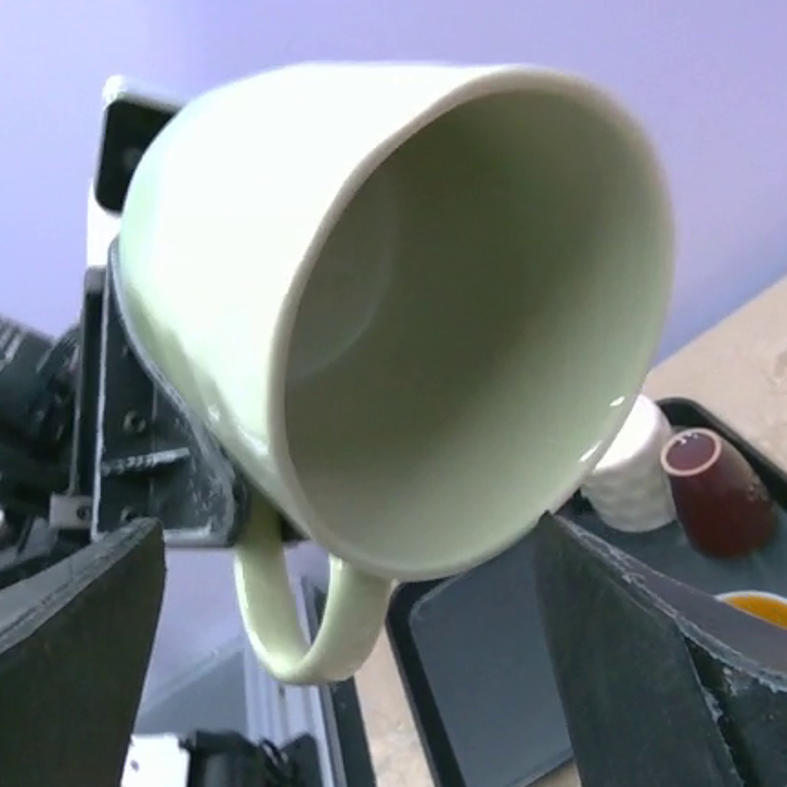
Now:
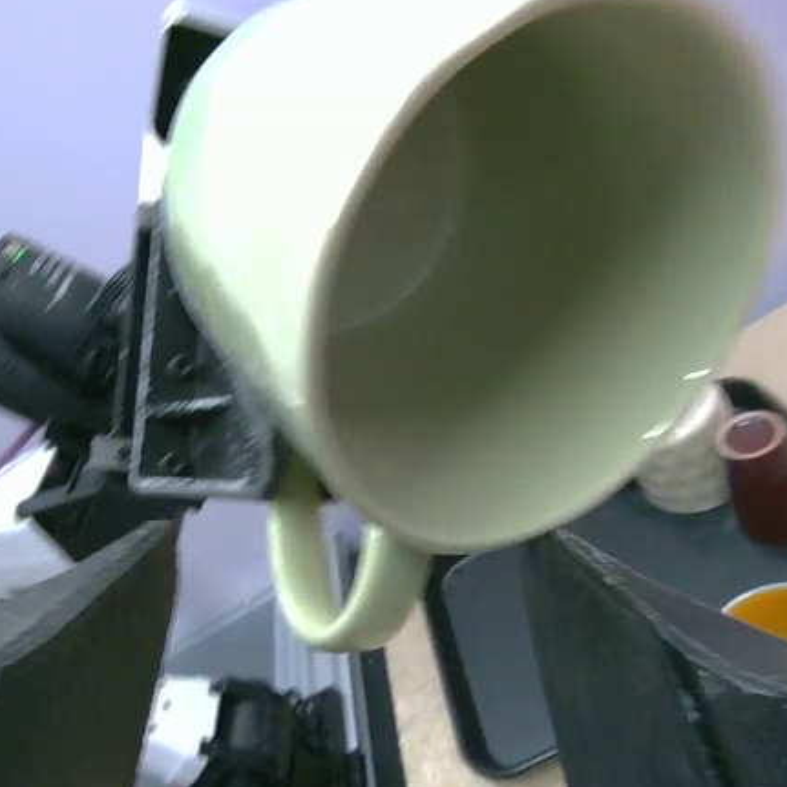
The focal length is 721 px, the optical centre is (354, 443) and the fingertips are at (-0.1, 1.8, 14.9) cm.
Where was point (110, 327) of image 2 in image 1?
[61, 387]
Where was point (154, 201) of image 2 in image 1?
[102, 266]
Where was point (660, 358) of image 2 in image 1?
[588, 389]
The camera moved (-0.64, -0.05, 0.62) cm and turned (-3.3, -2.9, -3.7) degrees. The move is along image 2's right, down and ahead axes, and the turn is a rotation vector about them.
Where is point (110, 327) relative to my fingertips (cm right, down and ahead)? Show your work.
Same point in image 1: (61, 387)
Lens distortion: small
With the camera's turn undone = (61, 387) rotated by (3.3, 2.9, 3.7) degrees = (106, 329)
Shift in x = 106 − 110 = -4 px, too small to triangulate
Depth by eye ≈ 28.7 cm
Right of the camera = (x − centre x) × depth ÷ focal length = (110 − 354) × 28.7 ÷ 721 = -9.7 cm
Down from the camera = (y − centre y) × depth ÷ focal length = (327 − 443) × 28.7 ÷ 721 = -4.6 cm
From the fingertips = (right, down, depth) − fingertips = (-9.7, -4.6, 28.7) − (-0.1, 1.8, 14.9) = (-9.6, -6.4, 13.8) cm
Between the fingers? no
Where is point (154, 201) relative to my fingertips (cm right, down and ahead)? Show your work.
Same point in image 1: (102, 266)
Lens distortion: small
With the camera's turn undone = (102, 266) rotated by (3.3, 2.9, 3.7) degrees = (152, 210)
Shift in y = 210 − 201 = 9 px, too small to triangulate
Depth by eye ≈ 22.7 cm
Right of the camera = (x − centre x) × depth ÷ focal length = (154 − 354) × 22.7 ÷ 721 = -6.3 cm
Down from the camera = (y − centre y) × depth ÷ focal length = (201 − 443) × 22.7 ÷ 721 = -7.6 cm
From the fingertips = (right, down, depth) − fingertips = (-6.3, -7.6, 22.7) − (-0.1, 1.8, 14.9) = (-6.2, -9.4, 7.8) cm
Between the fingers? no
